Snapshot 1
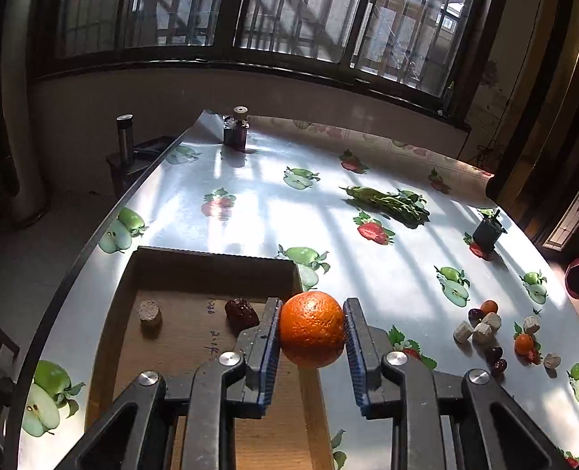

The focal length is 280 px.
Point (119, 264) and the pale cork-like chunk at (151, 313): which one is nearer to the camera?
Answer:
the pale cork-like chunk at (151, 313)
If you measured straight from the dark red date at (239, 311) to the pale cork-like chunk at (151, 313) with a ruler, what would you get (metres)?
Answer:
about 0.098 m
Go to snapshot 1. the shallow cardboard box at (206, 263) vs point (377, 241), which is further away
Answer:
point (377, 241)
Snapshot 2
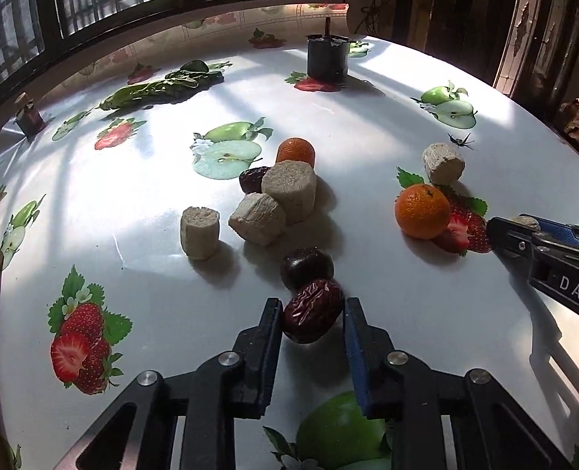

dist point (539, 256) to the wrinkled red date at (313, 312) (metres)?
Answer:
about 0.109 m
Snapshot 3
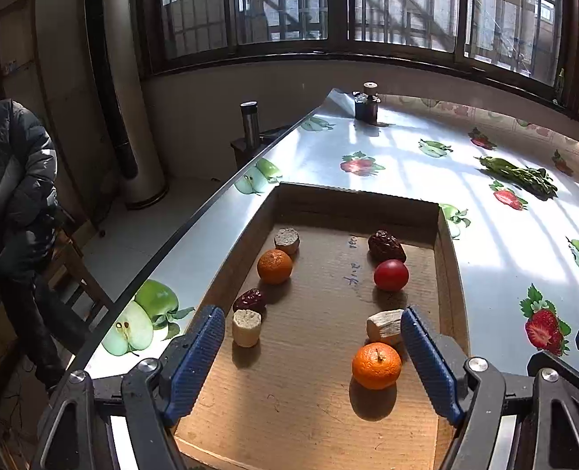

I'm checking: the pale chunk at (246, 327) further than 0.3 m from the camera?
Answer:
no
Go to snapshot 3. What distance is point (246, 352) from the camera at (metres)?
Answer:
about 0.212 m
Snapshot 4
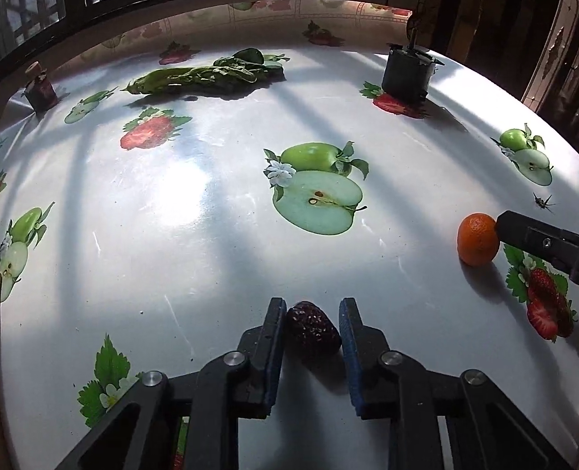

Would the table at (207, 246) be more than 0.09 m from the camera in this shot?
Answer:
yes
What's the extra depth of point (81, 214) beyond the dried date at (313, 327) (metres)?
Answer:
about 0.051 m
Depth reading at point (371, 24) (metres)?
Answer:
about 0.412 m
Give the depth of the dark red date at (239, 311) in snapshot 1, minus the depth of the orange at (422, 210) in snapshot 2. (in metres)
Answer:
0.136 m
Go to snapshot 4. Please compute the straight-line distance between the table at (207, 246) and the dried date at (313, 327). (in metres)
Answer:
about 0.076 m
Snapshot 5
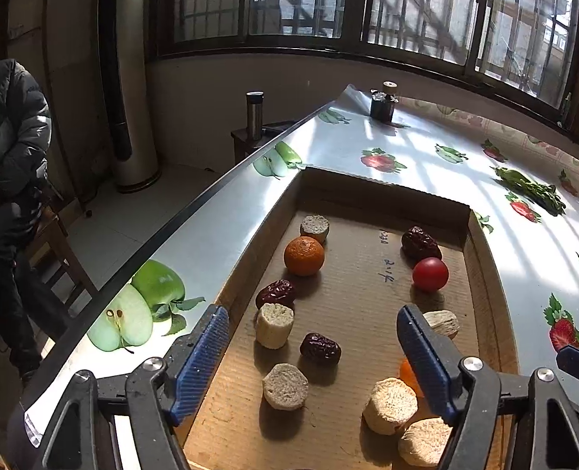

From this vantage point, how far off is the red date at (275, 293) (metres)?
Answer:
about 0.193 m
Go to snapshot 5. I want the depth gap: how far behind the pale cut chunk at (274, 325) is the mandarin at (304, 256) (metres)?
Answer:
about 0.048 m
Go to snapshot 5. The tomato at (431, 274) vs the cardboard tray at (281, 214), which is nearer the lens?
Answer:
the tomato
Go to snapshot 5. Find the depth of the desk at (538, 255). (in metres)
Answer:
about 0.252 m
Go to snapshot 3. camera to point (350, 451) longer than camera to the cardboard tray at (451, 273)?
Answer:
no
